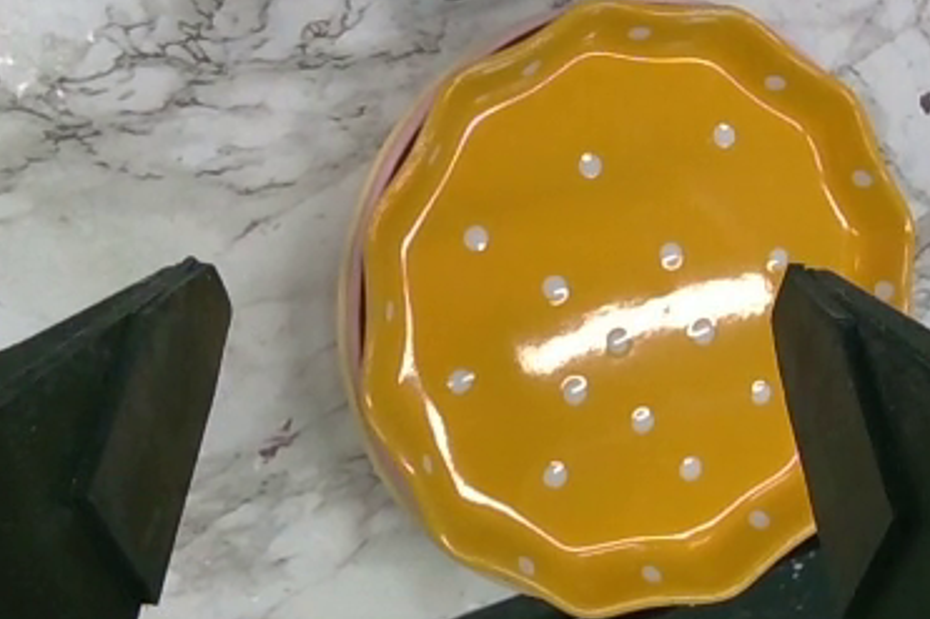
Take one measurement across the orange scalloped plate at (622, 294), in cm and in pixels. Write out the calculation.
Actual span ≈ 19.2 cm
Edges: (497, 578), (734, 11)
Apparent span = √((734 - 497)² + (578 - 11)²) = 615 px
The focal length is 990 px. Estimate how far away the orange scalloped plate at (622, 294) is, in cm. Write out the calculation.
Distance = focal length × actual span / apparent span = 990 × 19.2 / 615 = 30.9 cm
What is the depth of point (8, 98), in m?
0.28
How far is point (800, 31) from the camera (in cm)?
39.2
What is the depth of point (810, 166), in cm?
34.7
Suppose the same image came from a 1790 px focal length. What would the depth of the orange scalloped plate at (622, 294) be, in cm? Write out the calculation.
Distance = focal length × actual span / apparent span = 1790 × 19.2 / 615 = 55.9 cm
